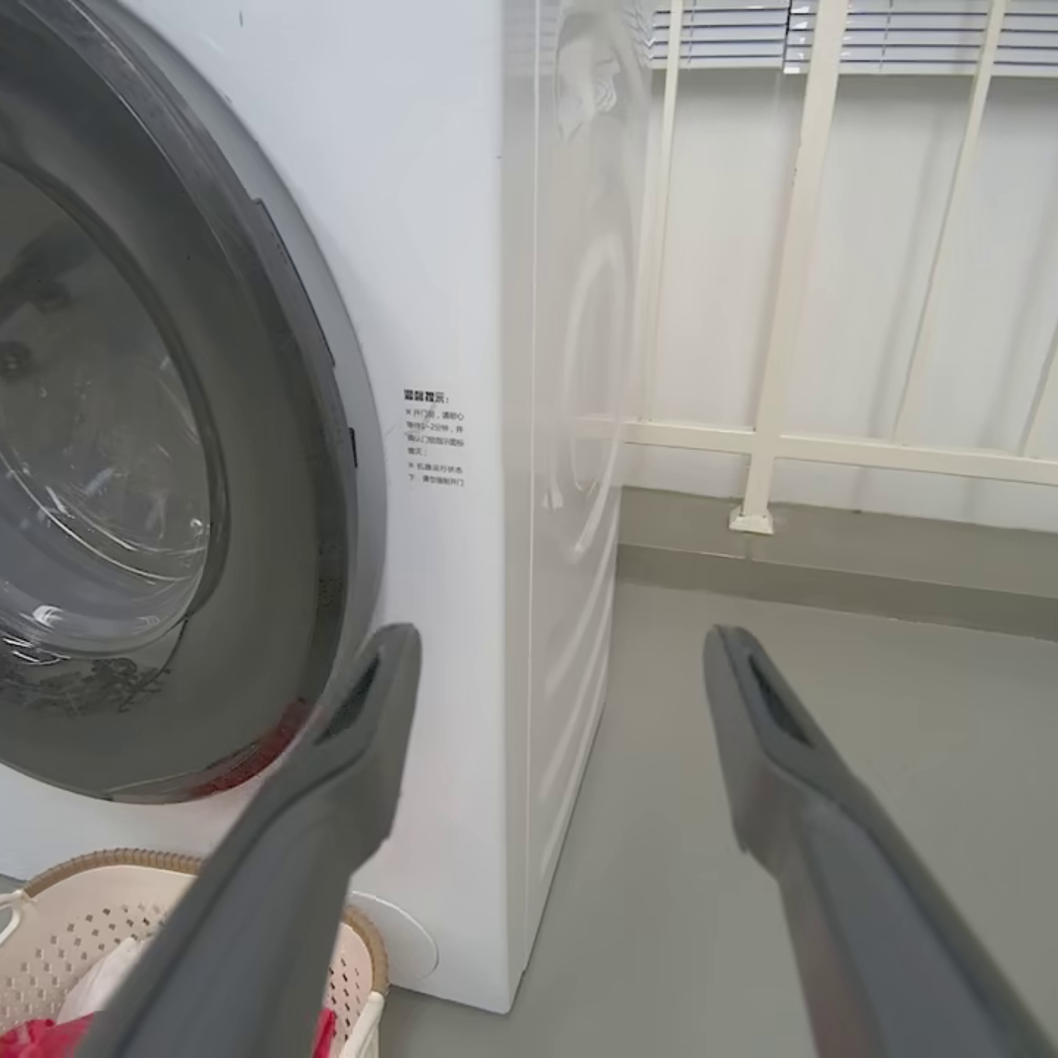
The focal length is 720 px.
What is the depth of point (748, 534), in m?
1.181
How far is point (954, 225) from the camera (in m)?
0.985
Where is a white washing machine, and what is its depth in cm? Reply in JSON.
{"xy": [138, 276], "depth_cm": 31.6}
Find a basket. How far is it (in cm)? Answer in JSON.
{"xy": [100, 901], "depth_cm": 52.9}
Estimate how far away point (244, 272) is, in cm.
28.0
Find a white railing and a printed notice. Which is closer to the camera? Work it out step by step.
White railing: at (766, 443), depth ≈ 112.2 cm
Printed notice: at (432, 416), depth ≈ 33.9 cm
Comparison: 33.9 < 112.2
Closer to the camera: printed notice
